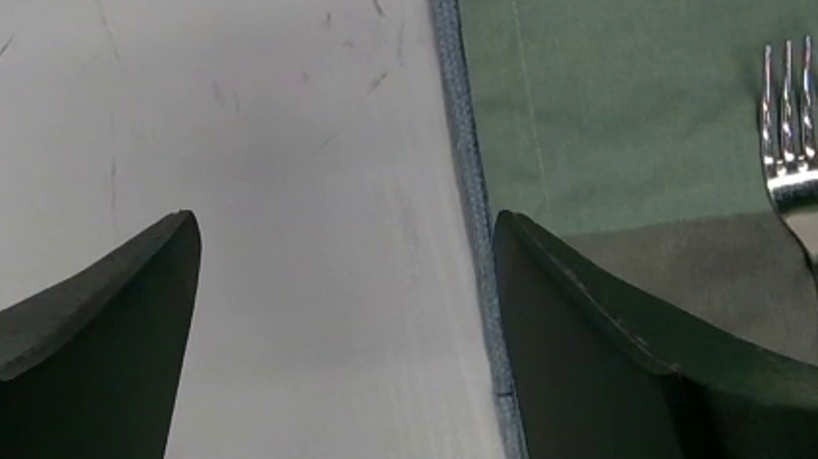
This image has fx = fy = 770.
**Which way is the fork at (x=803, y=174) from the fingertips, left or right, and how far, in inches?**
About 6.1 inches to the right.

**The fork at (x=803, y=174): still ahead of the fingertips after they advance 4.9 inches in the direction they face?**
Nope.

